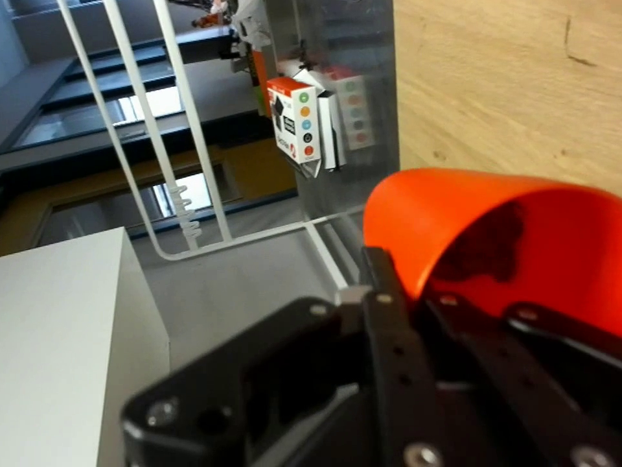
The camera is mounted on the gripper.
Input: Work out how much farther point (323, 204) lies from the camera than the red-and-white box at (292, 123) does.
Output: ~11.3 inches
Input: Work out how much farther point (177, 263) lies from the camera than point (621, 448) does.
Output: ~55.3 inches
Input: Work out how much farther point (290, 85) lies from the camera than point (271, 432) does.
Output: ~36.0 inches
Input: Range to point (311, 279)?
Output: ~53.0 inches
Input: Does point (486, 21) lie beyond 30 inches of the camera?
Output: no
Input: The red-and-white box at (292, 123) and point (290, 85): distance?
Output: ~3.3 inches
